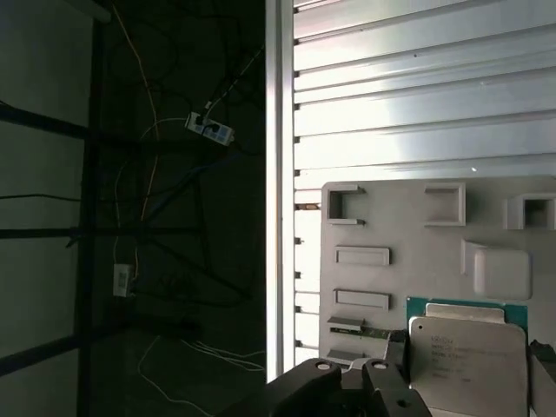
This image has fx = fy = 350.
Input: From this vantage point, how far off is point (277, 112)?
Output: Approximately 398 mm.
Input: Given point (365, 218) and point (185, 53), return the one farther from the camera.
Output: I'd go with point (185, 53).
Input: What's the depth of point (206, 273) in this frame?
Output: Looks like 1397 mm.
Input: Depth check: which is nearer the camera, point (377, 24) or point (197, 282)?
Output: Point (377, 24), it seems.
